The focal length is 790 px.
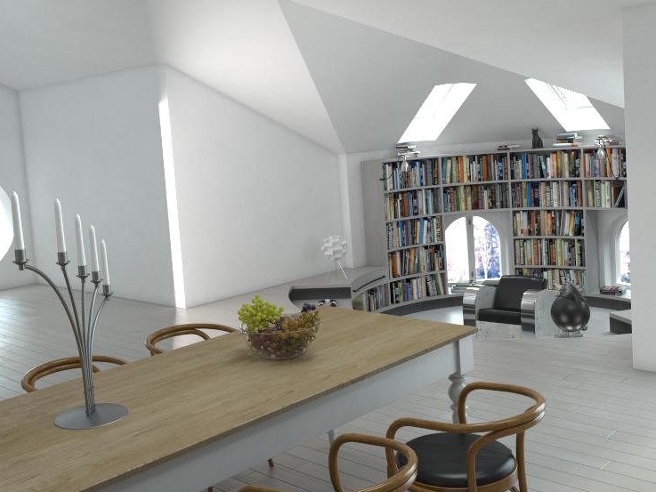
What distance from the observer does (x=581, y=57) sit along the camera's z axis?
6.09 m

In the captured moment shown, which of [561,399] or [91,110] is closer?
[561,399]

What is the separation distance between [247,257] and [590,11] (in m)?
4.89

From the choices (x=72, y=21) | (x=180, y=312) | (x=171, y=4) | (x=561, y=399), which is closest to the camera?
(x=561, y=399)

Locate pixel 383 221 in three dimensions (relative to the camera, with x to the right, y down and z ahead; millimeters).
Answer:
(702, -322, 10135)

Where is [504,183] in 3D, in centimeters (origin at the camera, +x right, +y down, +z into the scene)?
(235, -84, 1064)

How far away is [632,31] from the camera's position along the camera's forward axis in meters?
5.24

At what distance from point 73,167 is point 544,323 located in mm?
5827

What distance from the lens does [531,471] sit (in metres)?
4.10

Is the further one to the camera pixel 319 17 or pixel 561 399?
pixel 319 17

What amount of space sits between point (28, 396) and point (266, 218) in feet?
20.2

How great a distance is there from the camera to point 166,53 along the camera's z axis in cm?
780

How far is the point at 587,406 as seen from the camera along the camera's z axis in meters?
4.95

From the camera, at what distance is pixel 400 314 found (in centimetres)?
1043

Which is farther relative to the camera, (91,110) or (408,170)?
(408,170)

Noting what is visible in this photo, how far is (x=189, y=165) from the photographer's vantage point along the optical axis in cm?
838

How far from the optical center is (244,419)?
2779 mm

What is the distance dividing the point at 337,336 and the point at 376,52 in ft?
15.4

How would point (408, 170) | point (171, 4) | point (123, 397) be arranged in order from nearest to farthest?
point (123, 397) < point (171, 4) < point (408, 170)

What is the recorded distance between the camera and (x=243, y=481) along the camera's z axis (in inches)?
164

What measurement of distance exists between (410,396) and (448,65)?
4889 mm

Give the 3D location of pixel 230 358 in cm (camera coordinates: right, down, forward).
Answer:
(-44, 50, 355)

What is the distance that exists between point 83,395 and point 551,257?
8.41 m
